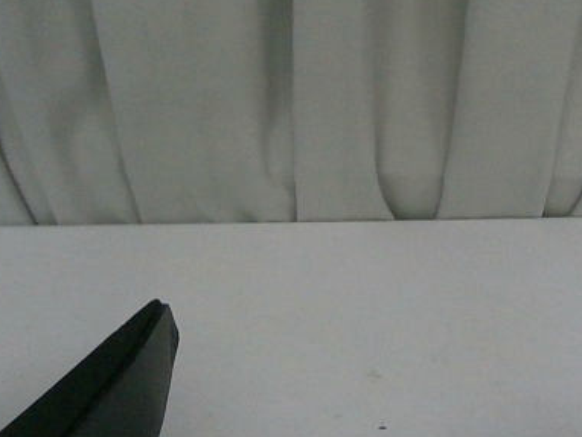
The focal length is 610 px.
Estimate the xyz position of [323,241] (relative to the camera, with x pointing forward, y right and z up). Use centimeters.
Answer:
(53.9, 3.0, -2.0)

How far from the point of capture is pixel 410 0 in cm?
41.5

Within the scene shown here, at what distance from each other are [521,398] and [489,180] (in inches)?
7.39

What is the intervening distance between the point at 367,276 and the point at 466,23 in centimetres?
21.4

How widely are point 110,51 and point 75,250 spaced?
0.643ft

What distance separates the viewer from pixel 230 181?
0.53 metres

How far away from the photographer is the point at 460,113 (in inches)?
17.78

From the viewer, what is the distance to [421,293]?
47.8 cm

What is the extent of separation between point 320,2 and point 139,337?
1.117ft

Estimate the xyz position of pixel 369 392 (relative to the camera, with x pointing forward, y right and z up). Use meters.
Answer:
(0.405, 0.052, -0.113)

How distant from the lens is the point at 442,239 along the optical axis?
53.0 centimetres

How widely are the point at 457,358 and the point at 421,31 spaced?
9.26 inches

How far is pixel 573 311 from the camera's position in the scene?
45.0 centimetres

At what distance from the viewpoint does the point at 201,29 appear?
16.74 inches

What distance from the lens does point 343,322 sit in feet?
1.50

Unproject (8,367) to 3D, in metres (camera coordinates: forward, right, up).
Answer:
(0.448, -0.196, -0.103)

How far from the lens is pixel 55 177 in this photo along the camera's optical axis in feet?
1.75

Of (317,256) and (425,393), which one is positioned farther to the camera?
(317,256)

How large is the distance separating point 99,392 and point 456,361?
1.211 feet

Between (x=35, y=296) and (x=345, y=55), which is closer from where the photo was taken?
(x=345, y=55)

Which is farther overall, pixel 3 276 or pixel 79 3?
pixel 3 276
